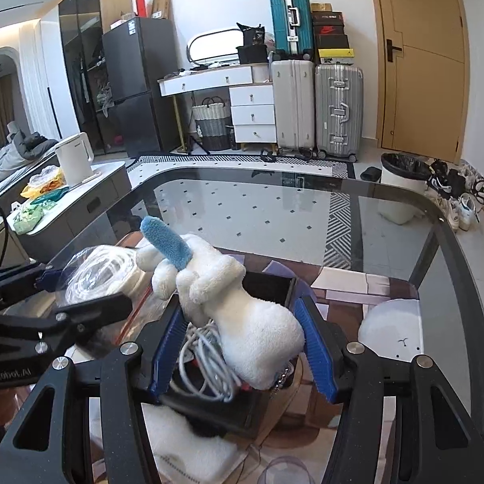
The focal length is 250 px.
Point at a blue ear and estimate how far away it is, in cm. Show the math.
Location: (166, 241)
Edge pixels: (157, 249), (174, 232)
Span in the image = √((174 - 157)² + (249 - 232)²) = 24 px
Physical span ≈ 1.2 cm
Distance from the camera = focal length × physical span / span in the image = 250 × 1.2 / 24 = 12.5 cm
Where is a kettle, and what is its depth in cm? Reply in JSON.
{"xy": [74, 160], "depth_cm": 88.7}
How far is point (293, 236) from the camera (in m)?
0.362
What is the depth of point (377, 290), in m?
0.254
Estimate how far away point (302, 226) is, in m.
0.381
